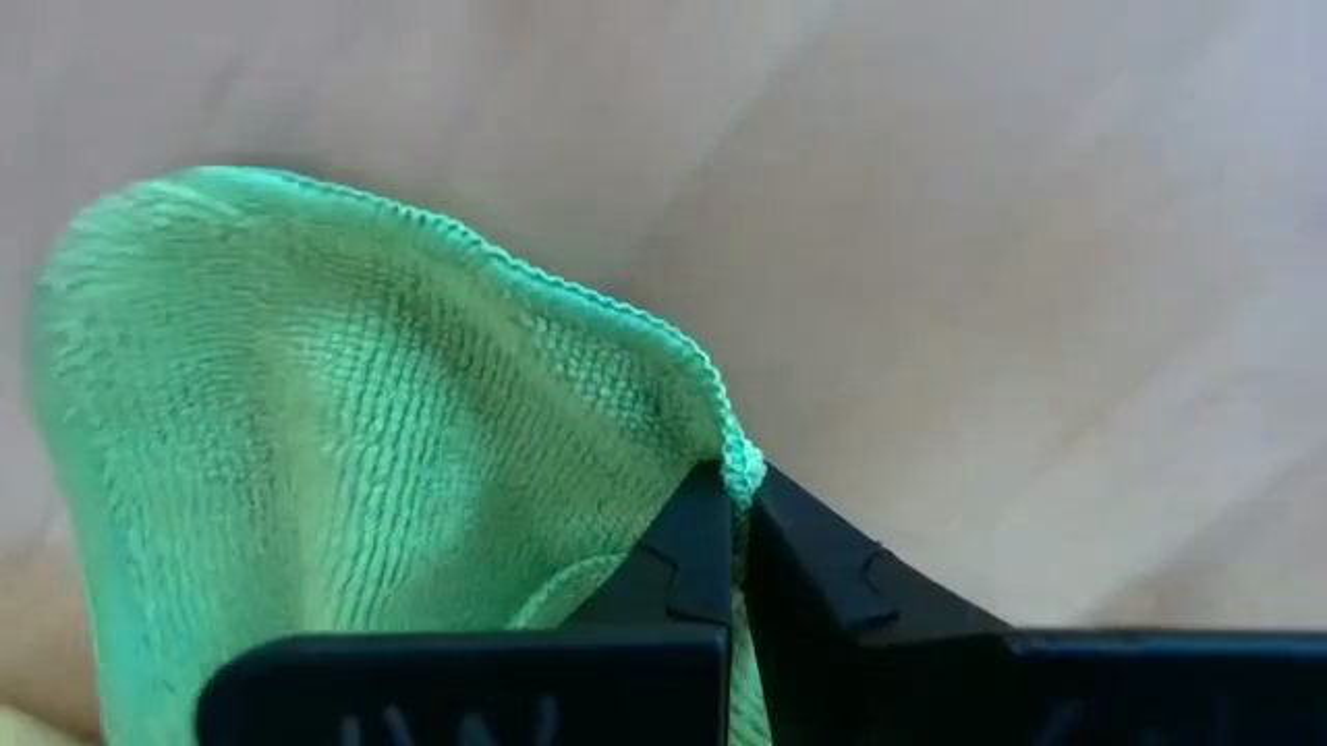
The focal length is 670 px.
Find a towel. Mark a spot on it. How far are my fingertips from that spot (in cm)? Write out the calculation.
Where the fingertips would meet: pixel (731, 496), depth ≈ 11.0 cm
Towel: pixel (380, 432), depth ≈ 10.6 cm
Forward = object depth - fingertip depth = 10.6 - 11.0 = -0.4 cm
Right of the fingertips ≈ -5.6 cm
Down from the fingertips ≈ -1.1 cm
Straight-line distance = √(forward² + right² + down²) = √((-0.4)² + (-5.6)² + (-1.1)²) = 5.7 cm
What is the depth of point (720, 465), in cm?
9.9
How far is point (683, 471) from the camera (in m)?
0.11
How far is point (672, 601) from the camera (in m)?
0.06
